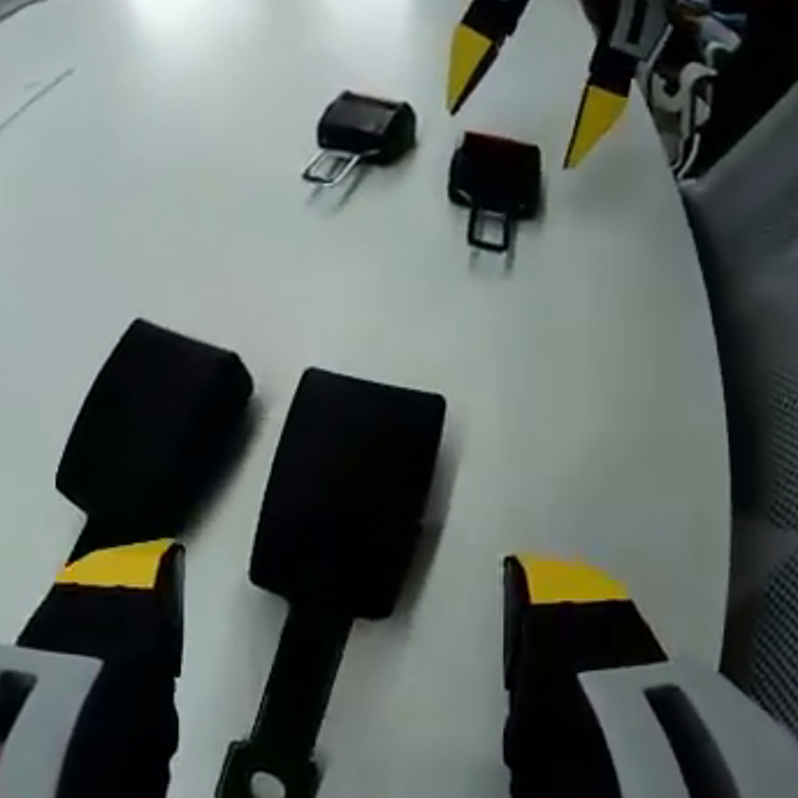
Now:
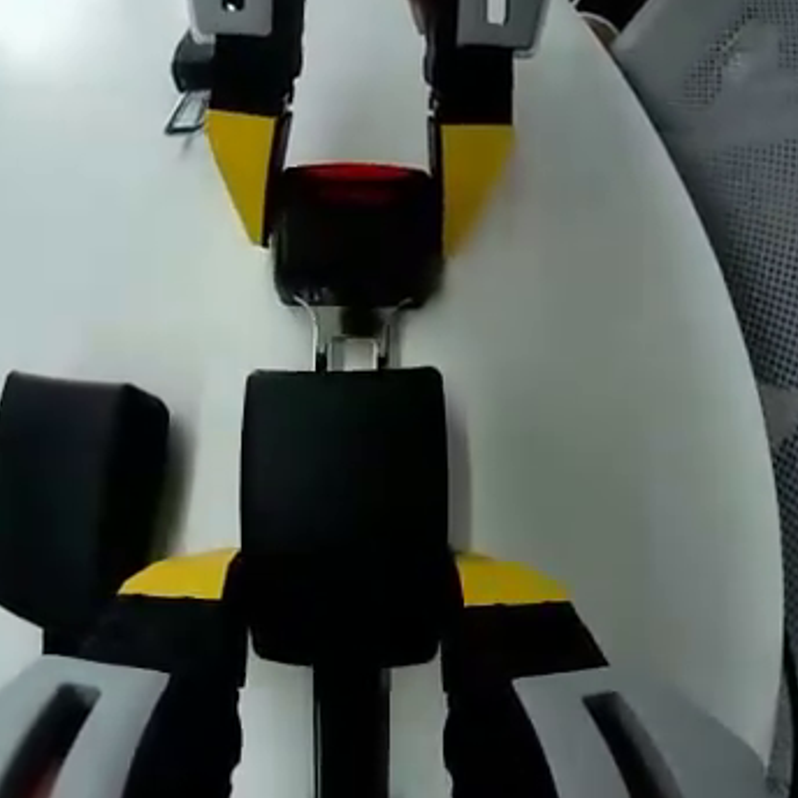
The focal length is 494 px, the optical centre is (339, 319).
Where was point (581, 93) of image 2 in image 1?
[649, 225]
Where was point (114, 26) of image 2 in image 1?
[267, 64]
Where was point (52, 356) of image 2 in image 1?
[166, 314]
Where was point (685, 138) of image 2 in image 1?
[732, 281]
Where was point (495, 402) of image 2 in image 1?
[512, 453]
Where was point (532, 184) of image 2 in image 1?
[587, 292]
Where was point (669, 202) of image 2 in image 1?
[699, 332]
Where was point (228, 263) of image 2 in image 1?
[328, 291]
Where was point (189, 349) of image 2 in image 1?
[280, 348]
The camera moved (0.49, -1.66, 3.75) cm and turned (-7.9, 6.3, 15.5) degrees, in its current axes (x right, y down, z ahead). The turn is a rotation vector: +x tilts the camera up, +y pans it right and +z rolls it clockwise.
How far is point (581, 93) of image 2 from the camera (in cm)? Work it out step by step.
Same point in image 1: (649, 225)
Lens distortion: too large to triangulate
Estimated depth ≈ 21.2 cm
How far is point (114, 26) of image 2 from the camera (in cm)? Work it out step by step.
Same point in image 1: (267, 64)
Lens distortion: too large to triangulate
Estimated depth ≈ 27.6 cm
